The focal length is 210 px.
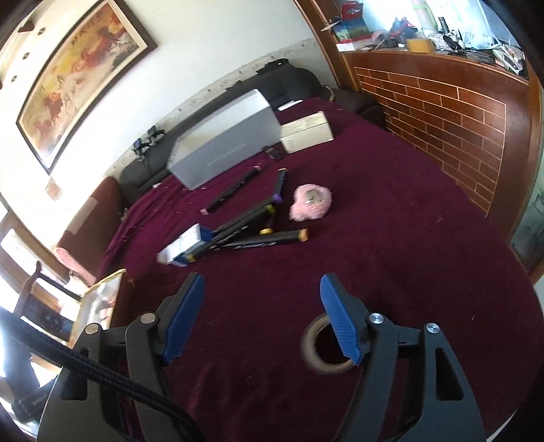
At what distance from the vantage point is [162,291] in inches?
12.93

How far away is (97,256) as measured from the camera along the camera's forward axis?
1220mm

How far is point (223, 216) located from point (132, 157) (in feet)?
5.792

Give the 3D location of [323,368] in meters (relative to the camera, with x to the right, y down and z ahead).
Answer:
(0.052, 0.120, 0.139)

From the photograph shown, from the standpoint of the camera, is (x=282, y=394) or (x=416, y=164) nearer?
(x=282, y=394)

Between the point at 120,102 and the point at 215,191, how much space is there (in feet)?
5.440

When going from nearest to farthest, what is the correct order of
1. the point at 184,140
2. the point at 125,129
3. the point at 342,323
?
the point at 342,323 → the point at 184,140 → the point at 125,129

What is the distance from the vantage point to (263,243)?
28.0 centimetres

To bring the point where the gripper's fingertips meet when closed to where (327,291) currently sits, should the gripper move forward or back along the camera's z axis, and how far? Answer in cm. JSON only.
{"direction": "back", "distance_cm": 2.9}

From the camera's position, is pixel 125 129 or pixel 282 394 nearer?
pixel 282 394

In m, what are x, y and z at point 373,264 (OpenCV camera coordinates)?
(0.115, 0.041, 0.191)

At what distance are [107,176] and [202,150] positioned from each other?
6.138 feet

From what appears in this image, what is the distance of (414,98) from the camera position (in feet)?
1.934

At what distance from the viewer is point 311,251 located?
0.797 ft

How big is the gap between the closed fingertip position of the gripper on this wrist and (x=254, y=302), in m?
0.118

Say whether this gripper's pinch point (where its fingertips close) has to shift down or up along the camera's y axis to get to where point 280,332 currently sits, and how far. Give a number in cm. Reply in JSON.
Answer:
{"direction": "down", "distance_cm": 7.3}

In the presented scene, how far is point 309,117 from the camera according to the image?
0.408m

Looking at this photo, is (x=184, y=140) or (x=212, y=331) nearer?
(x=212, y=331)

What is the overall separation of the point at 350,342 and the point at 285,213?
0.250 meters

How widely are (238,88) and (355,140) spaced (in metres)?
1.332

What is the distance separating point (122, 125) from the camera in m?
1.402

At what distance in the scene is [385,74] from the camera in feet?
2.199

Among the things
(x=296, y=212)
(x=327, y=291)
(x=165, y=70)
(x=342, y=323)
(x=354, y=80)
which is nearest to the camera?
(x=342, y=323)

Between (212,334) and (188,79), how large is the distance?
175.3 centimetres

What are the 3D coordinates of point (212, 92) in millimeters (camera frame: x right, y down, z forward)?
(-391, -1051, 1416)

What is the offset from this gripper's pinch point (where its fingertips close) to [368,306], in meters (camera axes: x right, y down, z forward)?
(0.098, 0.040, 0.038)

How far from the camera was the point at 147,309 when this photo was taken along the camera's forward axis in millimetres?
315
